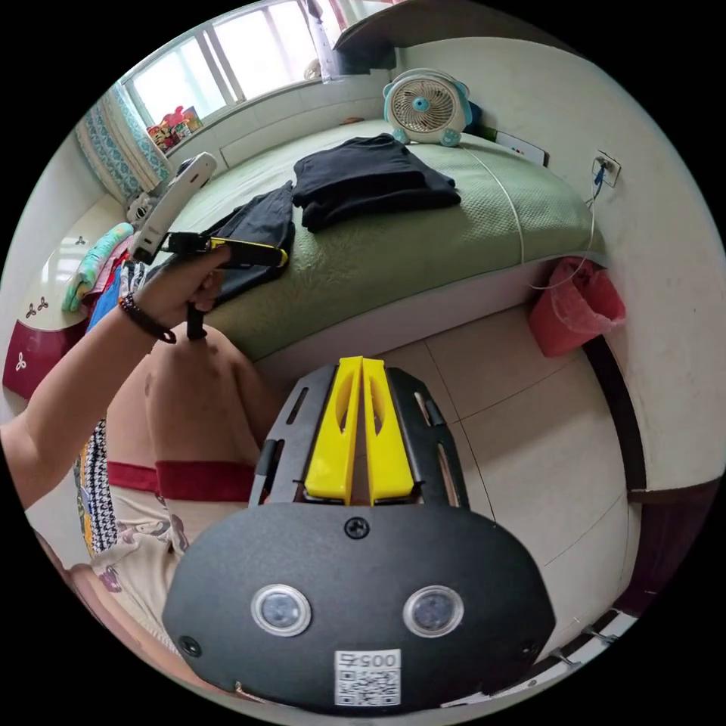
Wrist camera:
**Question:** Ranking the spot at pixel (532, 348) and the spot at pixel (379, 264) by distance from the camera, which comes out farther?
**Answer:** The spot at pixel (532, 348)

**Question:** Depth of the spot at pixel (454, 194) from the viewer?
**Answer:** Roughly 258 millimetres

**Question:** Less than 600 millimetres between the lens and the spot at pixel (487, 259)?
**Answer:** Yes

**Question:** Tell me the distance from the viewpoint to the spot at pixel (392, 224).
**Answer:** Roughly 284 millimetres

